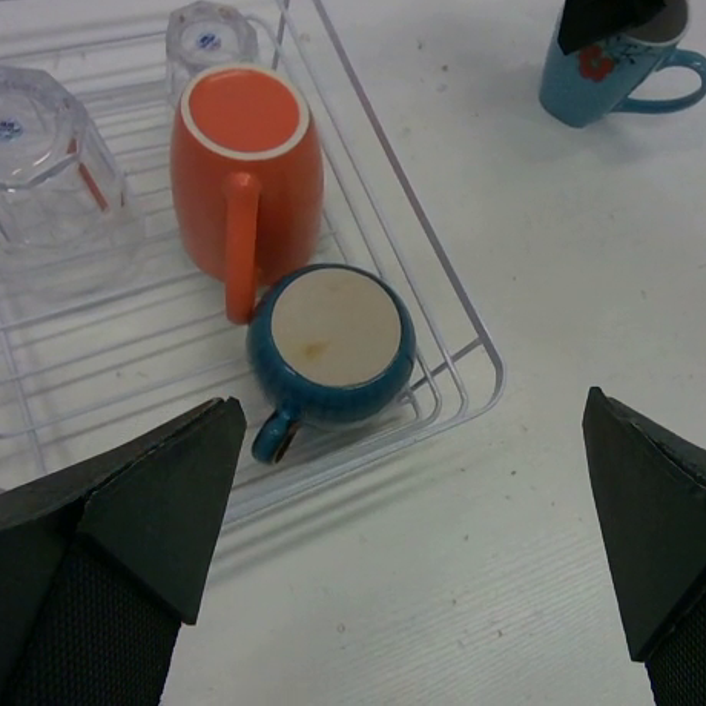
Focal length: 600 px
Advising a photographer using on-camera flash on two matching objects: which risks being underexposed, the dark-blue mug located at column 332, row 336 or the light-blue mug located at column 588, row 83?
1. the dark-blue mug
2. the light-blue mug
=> 2.
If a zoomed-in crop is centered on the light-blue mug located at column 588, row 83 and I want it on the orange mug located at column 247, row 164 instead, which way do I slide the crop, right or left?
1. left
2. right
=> 1.
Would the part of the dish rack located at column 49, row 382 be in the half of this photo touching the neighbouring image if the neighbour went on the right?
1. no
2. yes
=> 1.
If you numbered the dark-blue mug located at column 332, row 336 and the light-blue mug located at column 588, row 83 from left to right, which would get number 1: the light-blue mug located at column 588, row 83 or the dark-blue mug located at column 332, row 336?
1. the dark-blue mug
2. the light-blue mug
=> 1.
